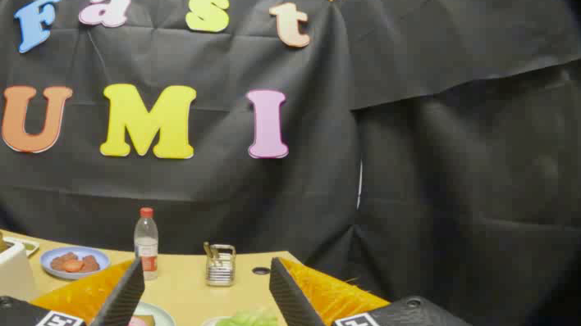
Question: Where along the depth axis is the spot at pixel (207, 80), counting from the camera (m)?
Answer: 0.975

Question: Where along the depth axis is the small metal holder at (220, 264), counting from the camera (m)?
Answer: 0.643

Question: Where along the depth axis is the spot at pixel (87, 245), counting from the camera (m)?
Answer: 0.750

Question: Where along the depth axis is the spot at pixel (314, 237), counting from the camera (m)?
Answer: 1.146

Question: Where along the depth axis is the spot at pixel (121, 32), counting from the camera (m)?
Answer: 0.793

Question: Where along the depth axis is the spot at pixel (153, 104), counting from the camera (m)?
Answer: 0.882

